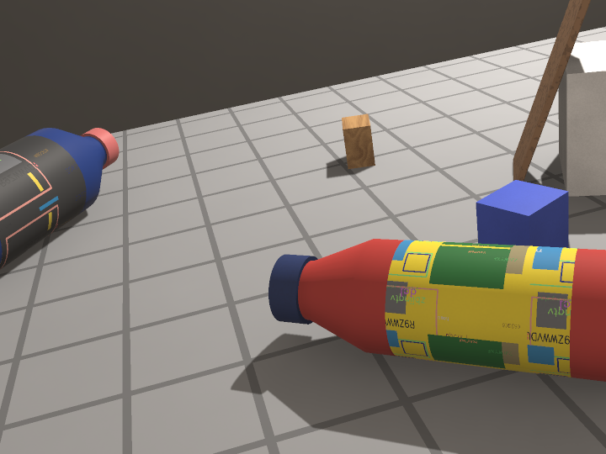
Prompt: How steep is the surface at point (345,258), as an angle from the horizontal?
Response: Roughly 26°

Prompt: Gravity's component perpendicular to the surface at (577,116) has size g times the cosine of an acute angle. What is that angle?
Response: Roughly 90°

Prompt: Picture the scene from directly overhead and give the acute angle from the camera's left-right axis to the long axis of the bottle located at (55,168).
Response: Roughly 69°

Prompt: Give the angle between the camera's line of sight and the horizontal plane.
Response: Roughly 25°

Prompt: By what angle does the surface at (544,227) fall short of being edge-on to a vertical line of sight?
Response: Roughly 0°

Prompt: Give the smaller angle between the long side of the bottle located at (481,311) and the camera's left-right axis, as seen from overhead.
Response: Roughly 24°

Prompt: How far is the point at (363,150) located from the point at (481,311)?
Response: Roughly 259 mm

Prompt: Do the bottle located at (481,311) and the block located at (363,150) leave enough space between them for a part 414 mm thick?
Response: Nope

